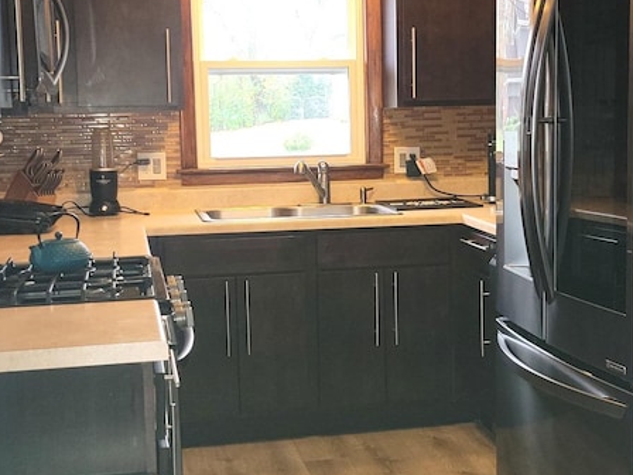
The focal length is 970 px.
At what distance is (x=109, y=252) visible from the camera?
118 inches

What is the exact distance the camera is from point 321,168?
4189 mm

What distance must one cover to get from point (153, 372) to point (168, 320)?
0.17 meters

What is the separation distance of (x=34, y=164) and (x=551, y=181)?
2290 mm

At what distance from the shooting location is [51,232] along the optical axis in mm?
3521

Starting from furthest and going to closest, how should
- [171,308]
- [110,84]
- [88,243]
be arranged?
[110,84]
[88,243]
[171,308]

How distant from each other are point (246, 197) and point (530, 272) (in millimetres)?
1948

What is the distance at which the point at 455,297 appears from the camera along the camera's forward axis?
151 inches

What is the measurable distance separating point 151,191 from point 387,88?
43.6 inches

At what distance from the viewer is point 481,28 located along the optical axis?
158 inches

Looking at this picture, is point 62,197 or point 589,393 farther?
point 62,197

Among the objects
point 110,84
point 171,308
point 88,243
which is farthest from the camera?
point 110,84

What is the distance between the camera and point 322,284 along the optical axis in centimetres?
374

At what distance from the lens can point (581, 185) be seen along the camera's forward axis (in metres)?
2.22

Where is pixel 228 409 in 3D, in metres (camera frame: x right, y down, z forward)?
(-0.34, 0.66, 3.73)

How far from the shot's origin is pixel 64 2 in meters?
3.63

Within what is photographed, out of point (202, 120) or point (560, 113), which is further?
point (202, 120)

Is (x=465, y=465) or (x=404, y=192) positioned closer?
(x=465, y=465)

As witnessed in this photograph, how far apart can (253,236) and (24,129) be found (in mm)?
1161

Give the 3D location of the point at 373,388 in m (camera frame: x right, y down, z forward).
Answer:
(0.23, 0.59, 3.83)

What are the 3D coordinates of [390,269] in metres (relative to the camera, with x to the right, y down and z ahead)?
(0.29, 0.12, 3.78)

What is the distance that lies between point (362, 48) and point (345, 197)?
674mm

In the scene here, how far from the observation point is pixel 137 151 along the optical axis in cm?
418
